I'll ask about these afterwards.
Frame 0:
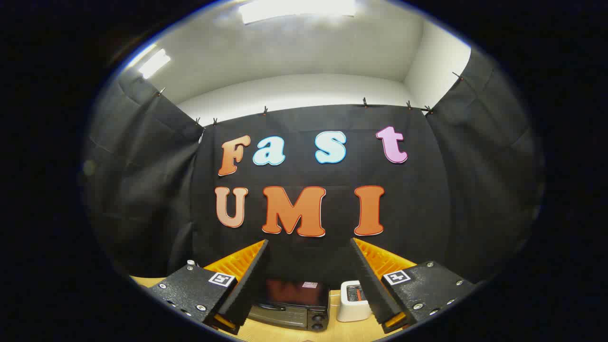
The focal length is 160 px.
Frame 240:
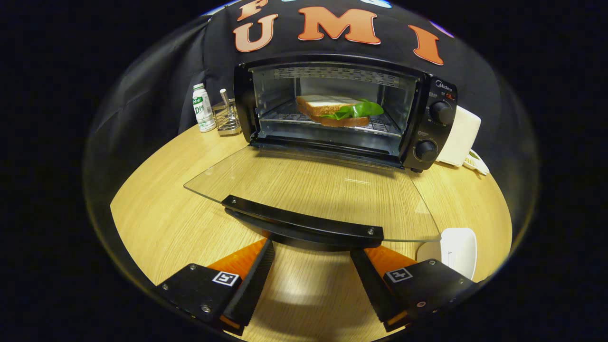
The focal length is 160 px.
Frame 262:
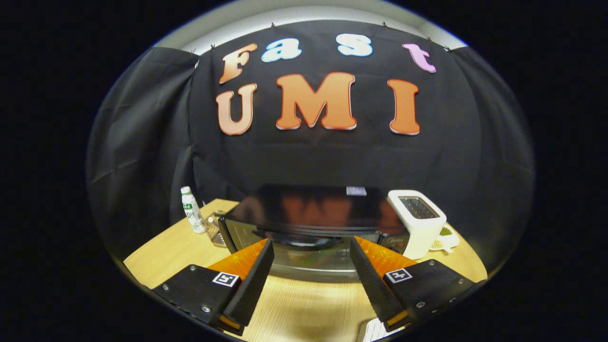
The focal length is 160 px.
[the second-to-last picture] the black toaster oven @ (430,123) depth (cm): 14.9
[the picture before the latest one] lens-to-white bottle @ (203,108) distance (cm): 33.5
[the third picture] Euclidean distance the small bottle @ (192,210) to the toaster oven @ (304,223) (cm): 39.7
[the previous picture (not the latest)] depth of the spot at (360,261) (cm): 10.5
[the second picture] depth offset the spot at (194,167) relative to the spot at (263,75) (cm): 6.3
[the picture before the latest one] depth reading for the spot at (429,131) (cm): 15.9
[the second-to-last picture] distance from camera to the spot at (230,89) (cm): 66.8
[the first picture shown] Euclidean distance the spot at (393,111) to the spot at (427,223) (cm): 89.1
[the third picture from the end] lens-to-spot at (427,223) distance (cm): 62.6
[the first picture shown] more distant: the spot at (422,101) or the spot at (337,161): spot at (422,101)
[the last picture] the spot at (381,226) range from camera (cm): 20.4
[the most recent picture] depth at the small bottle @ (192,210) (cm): 38.1
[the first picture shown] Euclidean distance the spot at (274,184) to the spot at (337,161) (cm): 38.1
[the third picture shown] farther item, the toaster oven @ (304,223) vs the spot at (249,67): spot at (249,67)
